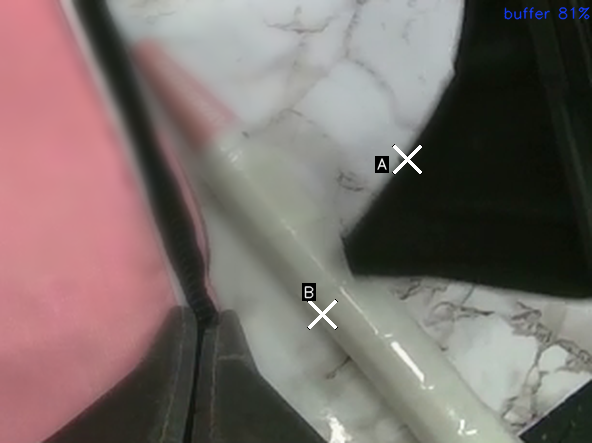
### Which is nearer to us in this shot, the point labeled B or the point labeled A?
the point labeled A

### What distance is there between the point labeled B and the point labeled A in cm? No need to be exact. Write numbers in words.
eight centimetres

